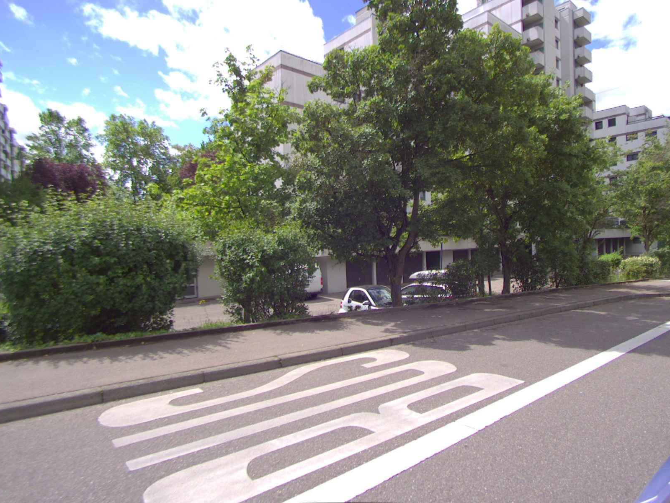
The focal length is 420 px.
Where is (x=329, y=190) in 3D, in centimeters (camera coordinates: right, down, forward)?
(-11, -127, 910)

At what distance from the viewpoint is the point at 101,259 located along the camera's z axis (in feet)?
20.1

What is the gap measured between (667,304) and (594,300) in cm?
192

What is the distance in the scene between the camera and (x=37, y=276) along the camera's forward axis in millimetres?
5803

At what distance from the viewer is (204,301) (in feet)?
26.5

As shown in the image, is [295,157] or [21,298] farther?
[295,157]

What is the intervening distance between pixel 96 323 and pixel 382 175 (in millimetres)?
5461

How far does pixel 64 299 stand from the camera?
595 cm

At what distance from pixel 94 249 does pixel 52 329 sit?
1760 millimetres

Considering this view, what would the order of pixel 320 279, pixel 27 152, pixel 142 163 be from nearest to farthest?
pixel 320 279, pixel 27 152, pixel 142 163

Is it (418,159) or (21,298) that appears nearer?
(21,298)

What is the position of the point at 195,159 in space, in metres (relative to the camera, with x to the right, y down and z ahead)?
(-4.40, -2.80, 13.33)

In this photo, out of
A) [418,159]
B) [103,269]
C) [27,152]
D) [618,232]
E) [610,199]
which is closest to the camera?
[103,269]

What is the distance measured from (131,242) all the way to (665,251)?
1018 inches

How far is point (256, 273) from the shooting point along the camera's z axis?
7.81 metres

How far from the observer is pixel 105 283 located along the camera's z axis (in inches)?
271

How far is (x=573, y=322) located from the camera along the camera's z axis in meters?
8.33

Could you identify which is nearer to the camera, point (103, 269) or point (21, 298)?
point (21, 298)

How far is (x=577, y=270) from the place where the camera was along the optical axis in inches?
617

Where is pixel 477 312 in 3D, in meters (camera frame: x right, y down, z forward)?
(3.10, 1.28, 8.92)

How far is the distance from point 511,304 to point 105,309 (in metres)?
8.80

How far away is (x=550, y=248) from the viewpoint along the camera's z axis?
1557cm

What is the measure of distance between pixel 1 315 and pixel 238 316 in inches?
144
